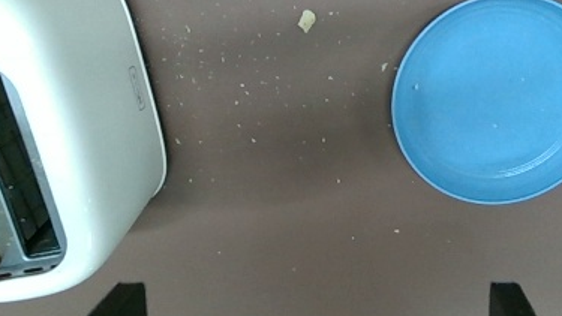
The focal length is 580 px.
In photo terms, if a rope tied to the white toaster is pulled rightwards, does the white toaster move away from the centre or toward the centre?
toward the centre
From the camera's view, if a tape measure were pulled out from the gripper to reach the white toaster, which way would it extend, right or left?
left
